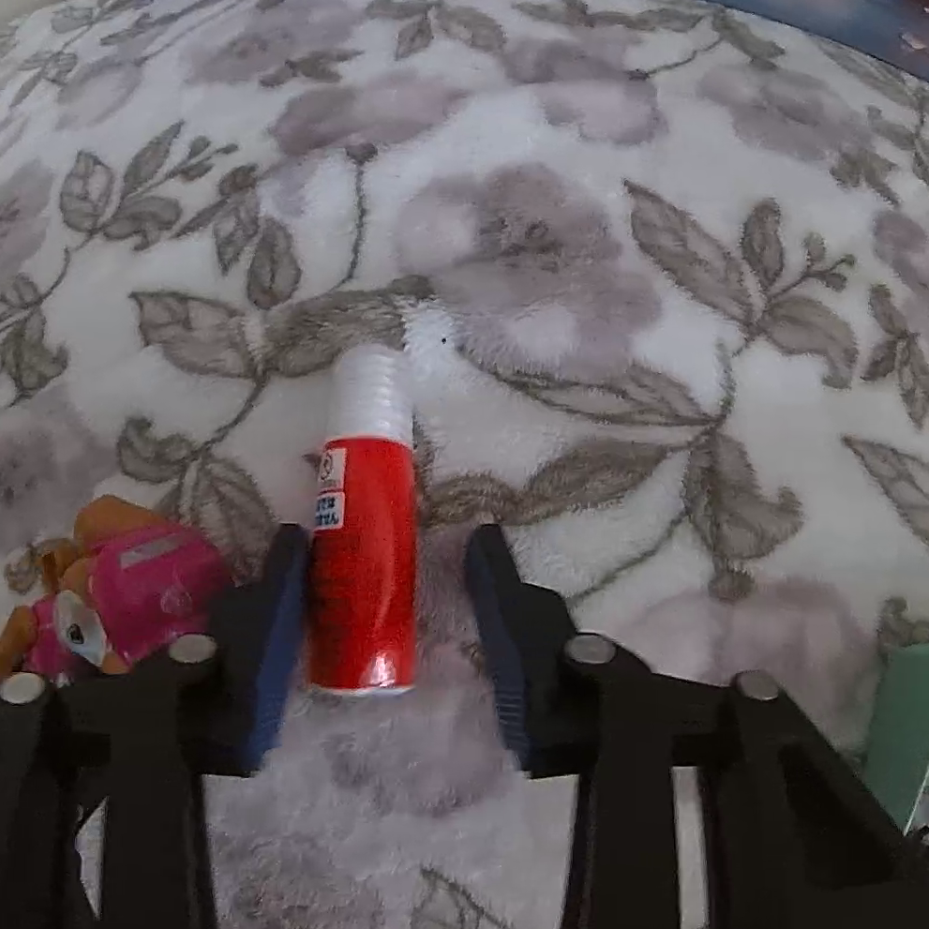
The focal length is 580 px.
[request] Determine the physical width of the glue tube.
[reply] 20 mm
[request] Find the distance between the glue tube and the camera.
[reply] 113 mm
